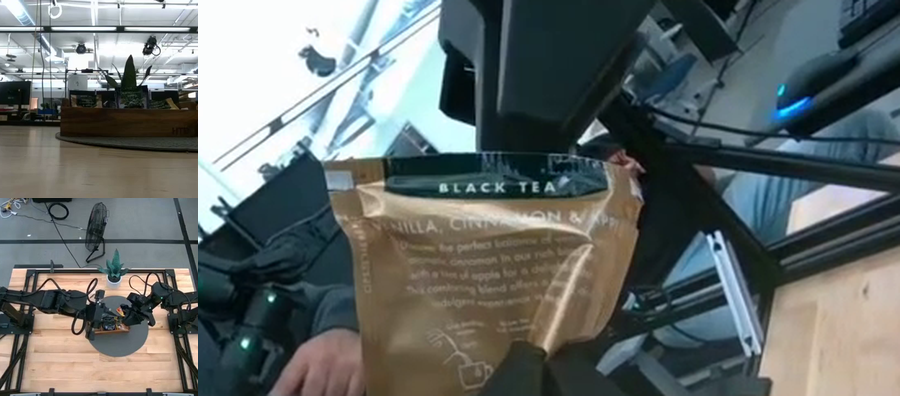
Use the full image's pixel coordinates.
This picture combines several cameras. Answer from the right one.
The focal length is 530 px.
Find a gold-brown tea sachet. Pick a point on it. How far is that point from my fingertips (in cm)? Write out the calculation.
Where the fingertips would meet: at (536, 366), depth ≈ 10.9 cm
Gold-brown tea sachet: at (476, 290), depth ≈ 10.3 cm
Forward = object depth − fingertip depth = 10.3 − 10.9 = -0.6 cm
Right of the fingertips ≈ -1.2 cm
Down from the fingertips ≈ -1.6 cm
Total distance = √(forward² + right² + down²) = √((-0.6)² + (-1.2)² + (-1.6)²) = 2.1 cm
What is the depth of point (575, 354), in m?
0.098
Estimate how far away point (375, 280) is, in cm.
10.0
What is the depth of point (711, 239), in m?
0.651
